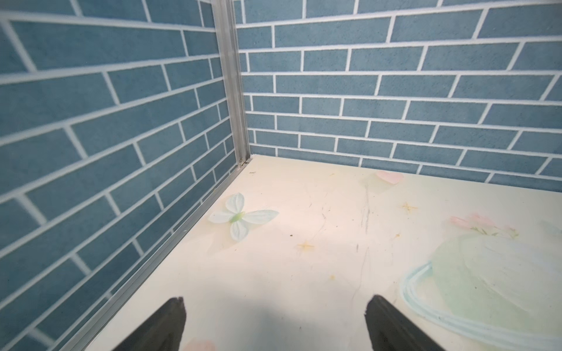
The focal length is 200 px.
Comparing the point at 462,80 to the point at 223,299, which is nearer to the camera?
the point at 223,299

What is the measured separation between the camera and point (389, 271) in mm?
244

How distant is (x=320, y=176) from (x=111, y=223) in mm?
362

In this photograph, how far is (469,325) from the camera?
7.72 inches

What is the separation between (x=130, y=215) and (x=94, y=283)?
90mm

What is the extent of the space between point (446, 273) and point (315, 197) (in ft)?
0.655

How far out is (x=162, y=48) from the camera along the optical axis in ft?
0.989

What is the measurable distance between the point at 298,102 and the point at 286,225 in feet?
0.916

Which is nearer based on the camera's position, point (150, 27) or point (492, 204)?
point (150, 27)

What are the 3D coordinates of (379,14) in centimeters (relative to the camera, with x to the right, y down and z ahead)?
(17.9, -27.6, 33.6)

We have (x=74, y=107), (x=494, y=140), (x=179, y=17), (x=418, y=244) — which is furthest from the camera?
(x=494, y=140)

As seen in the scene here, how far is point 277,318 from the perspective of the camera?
20.7 centimetres

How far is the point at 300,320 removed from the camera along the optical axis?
8.08 inches

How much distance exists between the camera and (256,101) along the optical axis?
1.597 ft

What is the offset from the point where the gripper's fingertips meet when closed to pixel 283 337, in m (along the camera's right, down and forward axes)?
(0.008, 0.087, 0.099)

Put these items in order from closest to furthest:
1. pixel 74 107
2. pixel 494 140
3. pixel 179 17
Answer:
pixel 74 107 < pixel 179 17 < pixel 494 140

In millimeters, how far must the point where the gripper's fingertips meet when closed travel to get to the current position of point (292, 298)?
145

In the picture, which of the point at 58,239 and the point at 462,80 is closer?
the point at 58,239

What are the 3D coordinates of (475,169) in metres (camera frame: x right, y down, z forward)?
(0.407, -0.035, 0.398)

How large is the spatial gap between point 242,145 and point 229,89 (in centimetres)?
13.2

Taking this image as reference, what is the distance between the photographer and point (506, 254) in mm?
257

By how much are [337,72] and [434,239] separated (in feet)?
1.058

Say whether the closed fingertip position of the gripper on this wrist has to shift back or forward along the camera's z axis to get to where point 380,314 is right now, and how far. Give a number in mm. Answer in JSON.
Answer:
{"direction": "back", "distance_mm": 17}

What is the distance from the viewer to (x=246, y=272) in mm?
251

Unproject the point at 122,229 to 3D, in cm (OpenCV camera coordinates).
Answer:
(-22.3, 5.7, 28.7)

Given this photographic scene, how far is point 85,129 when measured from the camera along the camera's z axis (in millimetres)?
229

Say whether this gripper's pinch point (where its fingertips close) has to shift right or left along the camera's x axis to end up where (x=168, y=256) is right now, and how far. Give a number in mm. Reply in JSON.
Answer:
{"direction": "left", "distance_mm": 148}
